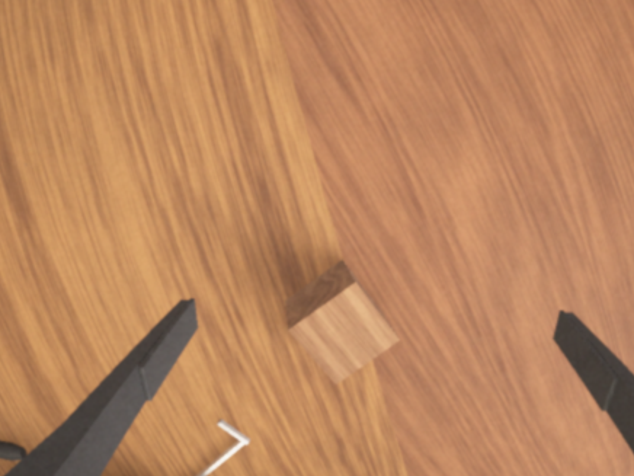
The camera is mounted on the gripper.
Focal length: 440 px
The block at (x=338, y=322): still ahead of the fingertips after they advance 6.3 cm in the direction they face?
no
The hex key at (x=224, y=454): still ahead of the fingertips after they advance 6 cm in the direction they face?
no
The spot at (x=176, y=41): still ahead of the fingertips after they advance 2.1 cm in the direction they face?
yes
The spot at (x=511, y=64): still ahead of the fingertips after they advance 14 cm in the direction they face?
no
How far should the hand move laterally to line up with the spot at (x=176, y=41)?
Close to 6.8 cm left.
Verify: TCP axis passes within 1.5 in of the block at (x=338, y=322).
yes
